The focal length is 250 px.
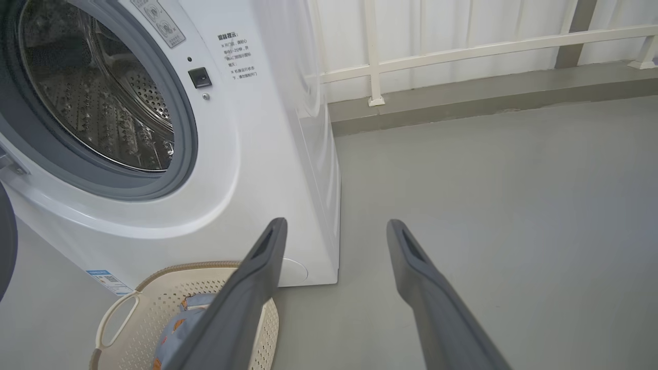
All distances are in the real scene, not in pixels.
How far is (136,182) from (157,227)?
0.094 metres

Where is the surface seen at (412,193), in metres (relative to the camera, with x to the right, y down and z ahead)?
(0.238, 0.027, 0.716)

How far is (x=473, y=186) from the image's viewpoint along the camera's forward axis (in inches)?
27.03

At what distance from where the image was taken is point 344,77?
100.8 centimetres

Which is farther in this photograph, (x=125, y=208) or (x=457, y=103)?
(x=457, y=103)

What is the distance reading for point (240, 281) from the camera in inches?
2.80

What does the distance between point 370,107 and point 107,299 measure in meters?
1.077

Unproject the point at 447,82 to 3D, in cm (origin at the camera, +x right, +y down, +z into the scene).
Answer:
(52.0, -44.7, 108.9)

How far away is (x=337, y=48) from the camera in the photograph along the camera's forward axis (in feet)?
3.162

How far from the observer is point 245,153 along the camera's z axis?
1.127 ft

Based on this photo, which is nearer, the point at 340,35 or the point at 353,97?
the point at 340,35

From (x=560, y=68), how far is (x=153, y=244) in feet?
5.062

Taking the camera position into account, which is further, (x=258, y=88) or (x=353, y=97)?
(x=353, y=97)

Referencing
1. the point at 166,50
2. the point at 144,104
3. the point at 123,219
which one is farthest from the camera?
the point at 144,104

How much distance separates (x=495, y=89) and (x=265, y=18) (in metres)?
1.024

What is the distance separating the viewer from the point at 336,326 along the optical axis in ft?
1.572

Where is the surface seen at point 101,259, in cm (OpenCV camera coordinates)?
(-48.4, 16.0, 51.5)

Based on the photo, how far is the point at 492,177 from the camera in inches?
27.53

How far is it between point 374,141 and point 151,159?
0.730 meters

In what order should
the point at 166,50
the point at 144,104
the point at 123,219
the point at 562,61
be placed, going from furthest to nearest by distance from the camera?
the point at 562,61 > the point at 144,104 > the point at 123,219 > the point at 166,50

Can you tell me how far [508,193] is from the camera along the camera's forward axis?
25.21 inches

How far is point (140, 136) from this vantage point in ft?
2.023

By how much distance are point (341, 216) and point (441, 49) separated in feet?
2.570
